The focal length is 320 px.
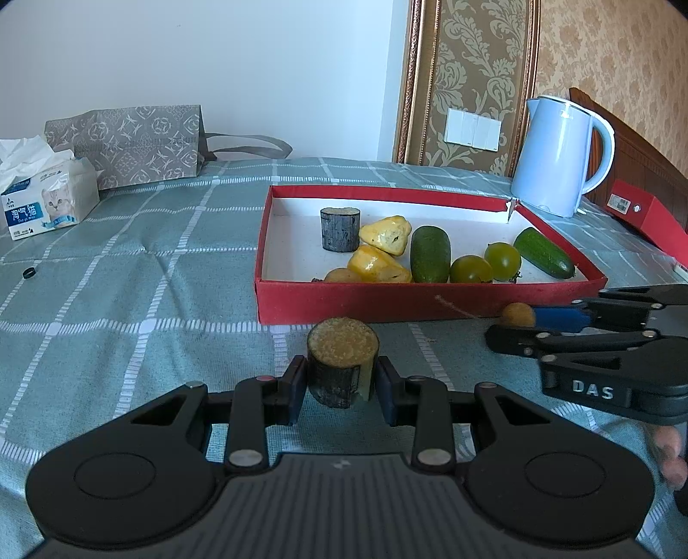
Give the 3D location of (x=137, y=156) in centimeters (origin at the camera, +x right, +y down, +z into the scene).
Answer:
(-30.9, -19.7, 38.9)

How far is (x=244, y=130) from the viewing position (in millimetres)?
682

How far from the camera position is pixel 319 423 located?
0.470 ft

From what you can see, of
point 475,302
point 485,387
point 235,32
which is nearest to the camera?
point 485,387

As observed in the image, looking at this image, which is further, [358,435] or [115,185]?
[115,185]

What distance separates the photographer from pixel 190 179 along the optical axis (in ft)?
1.414

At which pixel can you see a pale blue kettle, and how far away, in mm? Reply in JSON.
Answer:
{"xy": [555, 155], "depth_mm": 475}

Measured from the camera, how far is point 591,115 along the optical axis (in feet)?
1.361

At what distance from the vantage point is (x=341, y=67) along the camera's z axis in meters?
0.645

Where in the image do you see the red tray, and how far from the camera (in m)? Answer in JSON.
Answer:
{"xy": [387, 297], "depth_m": 0.193}

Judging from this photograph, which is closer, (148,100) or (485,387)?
(485,387)

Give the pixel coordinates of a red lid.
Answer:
[645, 219]

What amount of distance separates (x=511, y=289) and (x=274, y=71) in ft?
2.324

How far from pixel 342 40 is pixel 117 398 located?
0.810m

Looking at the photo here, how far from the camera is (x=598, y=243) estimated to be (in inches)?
16.66

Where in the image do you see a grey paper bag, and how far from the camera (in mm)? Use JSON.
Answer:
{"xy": [129, 146], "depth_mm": 380}

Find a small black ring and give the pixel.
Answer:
(29, 272)

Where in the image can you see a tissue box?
(43, 202)

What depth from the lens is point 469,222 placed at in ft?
1.221

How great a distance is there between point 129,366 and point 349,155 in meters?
0.745

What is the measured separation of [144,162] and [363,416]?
18.39 inches

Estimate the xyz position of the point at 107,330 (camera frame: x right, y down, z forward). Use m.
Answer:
(-0.156, 0.030, 0.173)

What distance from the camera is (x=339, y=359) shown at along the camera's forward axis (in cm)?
13.0
